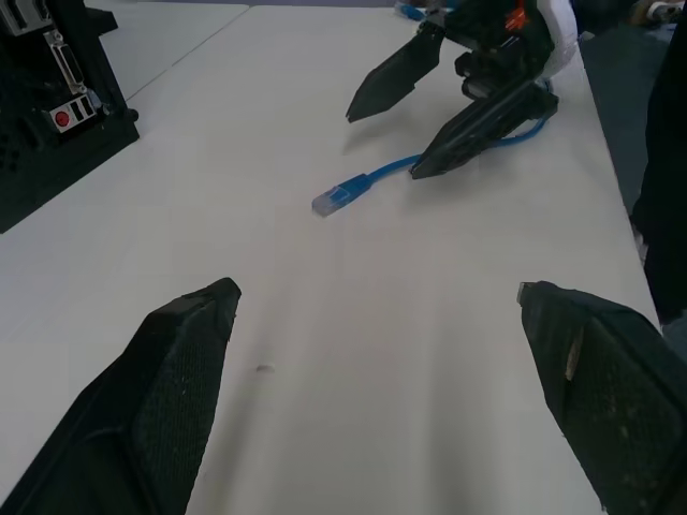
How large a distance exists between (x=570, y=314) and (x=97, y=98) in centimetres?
32.0

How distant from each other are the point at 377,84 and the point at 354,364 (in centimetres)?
17.5

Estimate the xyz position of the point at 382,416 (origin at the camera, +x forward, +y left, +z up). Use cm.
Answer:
(16.6, -1.5, -6.2)

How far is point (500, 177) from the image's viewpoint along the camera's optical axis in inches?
10.68

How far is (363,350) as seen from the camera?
7.35 inches

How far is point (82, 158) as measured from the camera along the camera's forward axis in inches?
11.24

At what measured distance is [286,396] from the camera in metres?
0.173

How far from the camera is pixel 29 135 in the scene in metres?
0.250

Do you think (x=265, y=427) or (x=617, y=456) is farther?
(x=265, y=427)

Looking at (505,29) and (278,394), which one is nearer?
(278,394)

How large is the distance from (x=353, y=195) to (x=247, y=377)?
128mm

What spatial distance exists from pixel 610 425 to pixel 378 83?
0.785 ft

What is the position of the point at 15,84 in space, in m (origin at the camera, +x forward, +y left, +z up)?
(0.237, 0.188, 0.101)

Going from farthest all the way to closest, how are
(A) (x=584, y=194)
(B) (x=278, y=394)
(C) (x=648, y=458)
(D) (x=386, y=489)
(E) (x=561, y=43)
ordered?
(A) (x=584, y=194) > (E) (x=561, y=43) > (B) (x=278, y=394) > (D) (x=386, y=489) > (C) (x=648, y=458)

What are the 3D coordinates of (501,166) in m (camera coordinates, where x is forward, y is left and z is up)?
(0.280, -0.105, 0.062)

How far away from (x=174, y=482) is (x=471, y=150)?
0.713 feet

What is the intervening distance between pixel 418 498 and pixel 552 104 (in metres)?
0.218

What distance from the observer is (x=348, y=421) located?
0.165m

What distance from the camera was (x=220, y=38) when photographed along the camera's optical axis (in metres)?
0.474

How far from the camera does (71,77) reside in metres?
0.265

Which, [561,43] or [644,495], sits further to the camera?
[561,43]

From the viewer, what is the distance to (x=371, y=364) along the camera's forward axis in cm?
18.2

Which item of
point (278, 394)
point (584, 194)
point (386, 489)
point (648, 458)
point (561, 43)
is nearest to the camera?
point (648, 458)
